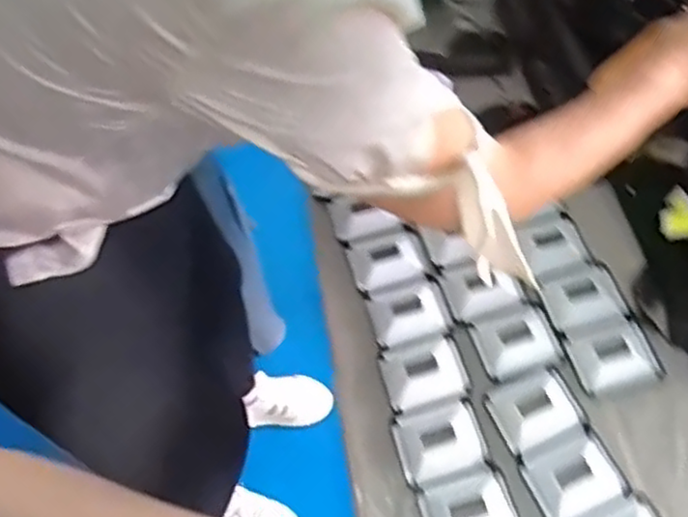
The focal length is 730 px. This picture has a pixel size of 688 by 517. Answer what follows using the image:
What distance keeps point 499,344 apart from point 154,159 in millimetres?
364

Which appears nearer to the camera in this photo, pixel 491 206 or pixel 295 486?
pixel 491 206

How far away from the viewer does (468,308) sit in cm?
73.4

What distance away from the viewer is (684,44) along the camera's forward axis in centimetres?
63.6

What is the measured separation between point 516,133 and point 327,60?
0.210 m

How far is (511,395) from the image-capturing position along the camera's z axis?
0.679 meters

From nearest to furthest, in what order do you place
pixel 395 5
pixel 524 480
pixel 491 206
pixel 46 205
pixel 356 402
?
pixel 395 5 → pixel 491 206 → pixel 46 205 → pixel 524 480 → pixel 356 402

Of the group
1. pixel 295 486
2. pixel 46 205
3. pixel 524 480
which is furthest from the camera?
pixel 295 486

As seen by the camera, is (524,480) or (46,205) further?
(524,480)

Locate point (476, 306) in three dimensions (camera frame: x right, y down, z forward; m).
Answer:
(0.135, 0.049, 0.733)

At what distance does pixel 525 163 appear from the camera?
1.829 ft

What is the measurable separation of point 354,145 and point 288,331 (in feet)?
3.893

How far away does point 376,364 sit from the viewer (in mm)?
720

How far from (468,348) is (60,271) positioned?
1.237ft

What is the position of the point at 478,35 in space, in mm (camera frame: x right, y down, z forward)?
(179, -295, 958)

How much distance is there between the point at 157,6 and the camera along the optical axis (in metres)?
0.460

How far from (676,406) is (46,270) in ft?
1.846

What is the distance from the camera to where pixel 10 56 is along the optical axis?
51.9 centimetres

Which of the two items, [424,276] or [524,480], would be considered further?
[424,276]

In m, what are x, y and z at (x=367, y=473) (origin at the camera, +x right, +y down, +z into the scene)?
(0.022, 0.198, 0.671)

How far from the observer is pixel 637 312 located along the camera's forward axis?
0.711 m

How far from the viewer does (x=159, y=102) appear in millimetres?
523

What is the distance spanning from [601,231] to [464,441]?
28.5 centimetres
